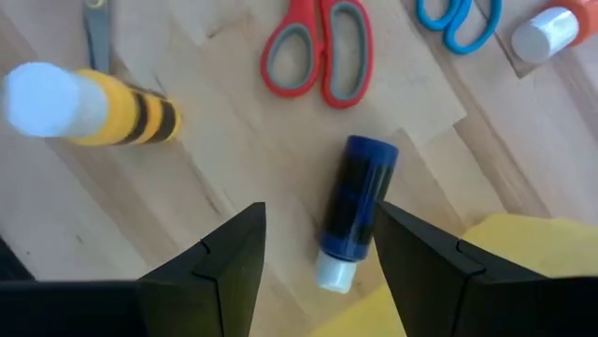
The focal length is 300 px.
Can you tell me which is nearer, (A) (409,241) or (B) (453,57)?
(A) (409,241)

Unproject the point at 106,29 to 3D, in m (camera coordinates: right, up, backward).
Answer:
(-0.124, 0.089, -0.195)

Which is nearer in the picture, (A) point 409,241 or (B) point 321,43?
(A) point 409,241

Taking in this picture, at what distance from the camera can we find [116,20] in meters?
0.198

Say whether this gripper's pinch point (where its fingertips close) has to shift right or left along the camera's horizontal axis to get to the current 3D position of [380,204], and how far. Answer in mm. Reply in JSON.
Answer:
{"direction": "right", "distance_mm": 18}

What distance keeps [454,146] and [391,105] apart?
5.5cm

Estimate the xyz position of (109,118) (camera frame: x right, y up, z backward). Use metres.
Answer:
(-0.079, 0.020, -0.128)

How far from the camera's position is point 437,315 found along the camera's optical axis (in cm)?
6.8

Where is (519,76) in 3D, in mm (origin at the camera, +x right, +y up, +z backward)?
(158, 64, -213)

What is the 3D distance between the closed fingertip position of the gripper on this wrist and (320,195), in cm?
10.6

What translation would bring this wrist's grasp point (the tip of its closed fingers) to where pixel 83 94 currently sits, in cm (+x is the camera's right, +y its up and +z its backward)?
(-9.0, 4.6, -0.4)

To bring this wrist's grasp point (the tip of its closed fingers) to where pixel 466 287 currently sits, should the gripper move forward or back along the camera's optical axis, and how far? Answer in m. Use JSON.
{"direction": "back", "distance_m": 0.052}

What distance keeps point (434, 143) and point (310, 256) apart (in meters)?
0.119

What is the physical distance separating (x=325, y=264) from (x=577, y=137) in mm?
206

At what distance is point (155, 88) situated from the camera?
20.3 cm

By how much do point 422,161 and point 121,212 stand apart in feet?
0.705

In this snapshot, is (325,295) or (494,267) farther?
(325,295)

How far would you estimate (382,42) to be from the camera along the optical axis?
0.207 metres

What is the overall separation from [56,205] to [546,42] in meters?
0.337

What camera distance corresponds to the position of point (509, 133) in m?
0.217

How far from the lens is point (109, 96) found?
5.01 inches

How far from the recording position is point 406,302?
0.082m

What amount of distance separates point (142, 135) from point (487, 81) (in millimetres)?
226

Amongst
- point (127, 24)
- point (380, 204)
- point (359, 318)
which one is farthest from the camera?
point (359, 318)

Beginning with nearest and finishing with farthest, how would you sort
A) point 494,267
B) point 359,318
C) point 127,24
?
point 494,267 < point 127,24 < point 359,318

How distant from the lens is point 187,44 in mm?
201

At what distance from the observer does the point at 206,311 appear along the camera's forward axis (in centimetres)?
5.5
